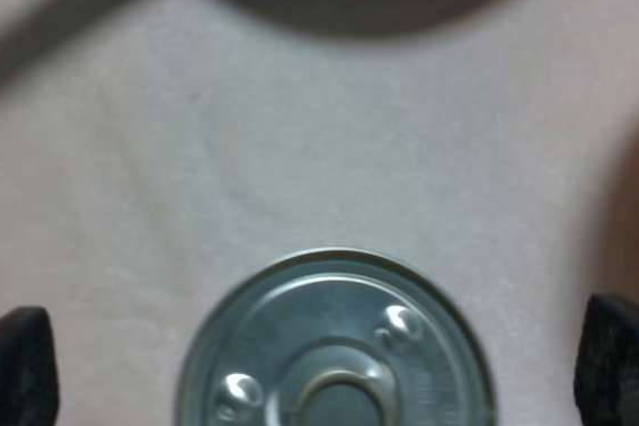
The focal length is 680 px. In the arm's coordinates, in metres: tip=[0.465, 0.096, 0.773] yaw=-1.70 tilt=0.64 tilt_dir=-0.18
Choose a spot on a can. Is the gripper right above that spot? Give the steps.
Can: at (336, 351)
Where the gripper would land: (308, 354)
Offset right in the picture ≈ 0.006 m
Offset up in the picture ≈ 0.001 m
Picture right, in the arm's axes = (cos(yaw), sin(yaw)) = (cos(-1.70), sin(-1.70)) = (-0.129, -0.992)
Picture up, in the arm's axes = (-sin(yaw), cos(yaw)) = (0.992, -0.129)
Move = offset right × picture right + offset up × picture up = 0.006 × (-0.129, -0.992) + 0.001 × (0.992, -0.129) = (0.000, -0.006) m
New position = tip + move = (0.465, 0.096) + (0.000, -0.006) = (0.465, 0.090) m
Distance to move = √(0.000² + (-0.006)²) = 0.006 m
Lined up (within 0.02 m)? 0.006 < 0.02, so yes
